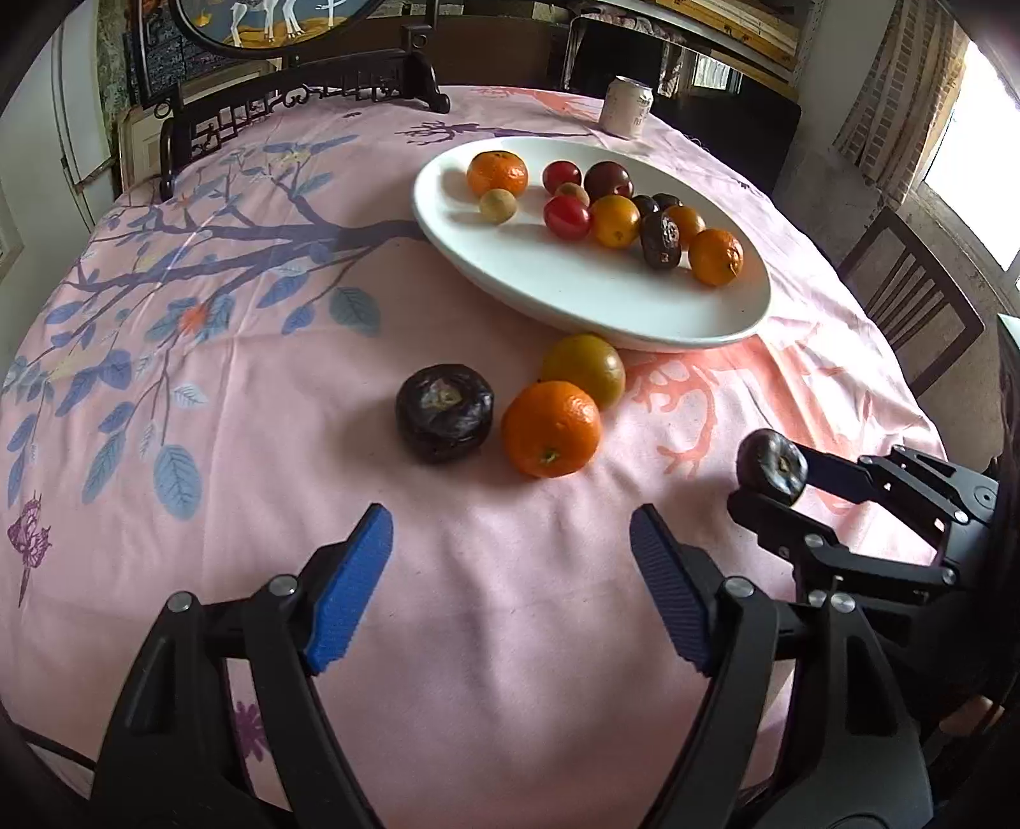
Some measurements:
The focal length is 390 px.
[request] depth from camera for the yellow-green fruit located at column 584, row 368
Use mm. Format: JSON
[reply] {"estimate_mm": 160}
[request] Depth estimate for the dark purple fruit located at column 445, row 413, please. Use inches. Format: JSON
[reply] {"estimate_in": 5.9}
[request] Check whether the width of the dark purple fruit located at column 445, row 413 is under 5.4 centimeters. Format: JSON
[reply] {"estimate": true}
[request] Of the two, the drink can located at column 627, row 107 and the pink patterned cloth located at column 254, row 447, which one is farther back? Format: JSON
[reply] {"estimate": "drink can"}
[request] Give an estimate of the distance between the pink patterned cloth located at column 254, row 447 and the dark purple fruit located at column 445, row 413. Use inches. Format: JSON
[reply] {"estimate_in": 3.5}
